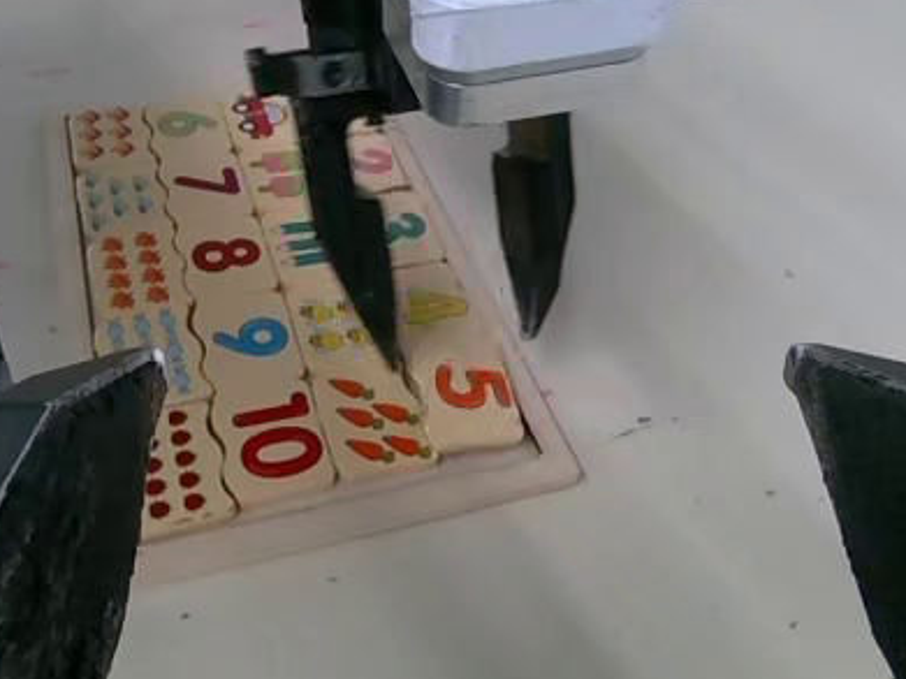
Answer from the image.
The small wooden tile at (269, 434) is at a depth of 240mm.
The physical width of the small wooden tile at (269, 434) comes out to 26mm.
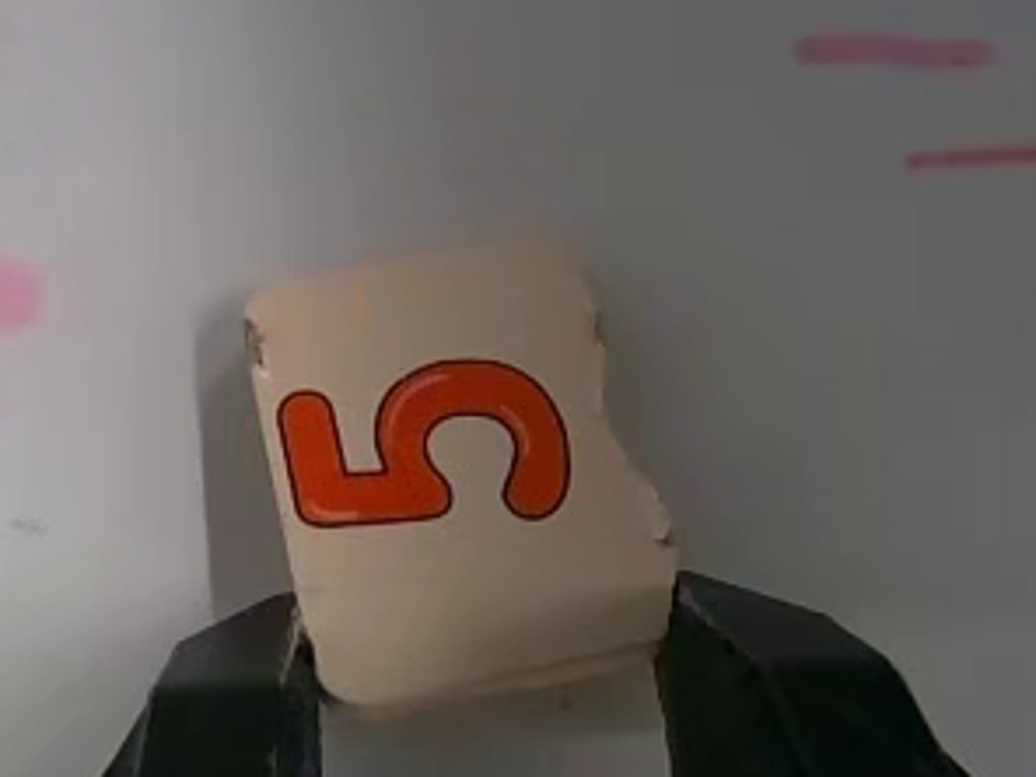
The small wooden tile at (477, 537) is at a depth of 98mm.
